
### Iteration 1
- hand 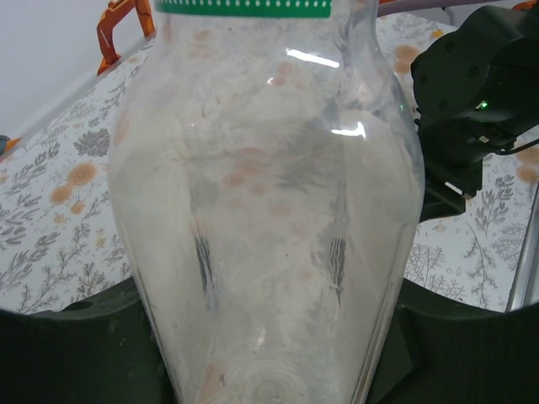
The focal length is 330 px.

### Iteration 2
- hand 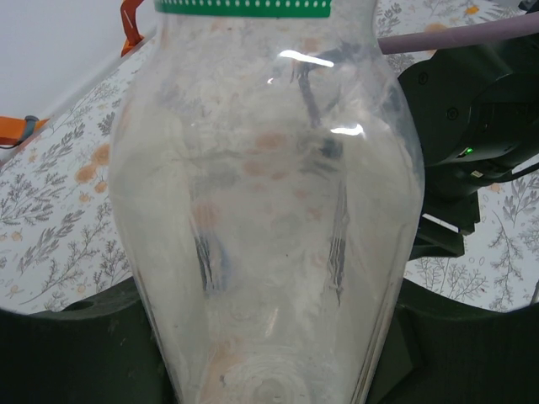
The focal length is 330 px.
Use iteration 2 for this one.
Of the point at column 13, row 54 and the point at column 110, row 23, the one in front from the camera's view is the point at column 13, row 54.
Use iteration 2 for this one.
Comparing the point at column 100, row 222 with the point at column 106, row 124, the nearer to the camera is the point at column 100, row 222.
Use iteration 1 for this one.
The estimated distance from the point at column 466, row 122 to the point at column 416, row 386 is 27.7 cm.
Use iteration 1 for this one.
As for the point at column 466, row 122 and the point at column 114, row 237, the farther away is the point at column 114, row 237.
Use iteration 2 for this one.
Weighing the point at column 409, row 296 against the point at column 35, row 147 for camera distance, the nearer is the point at column 409, row 296.
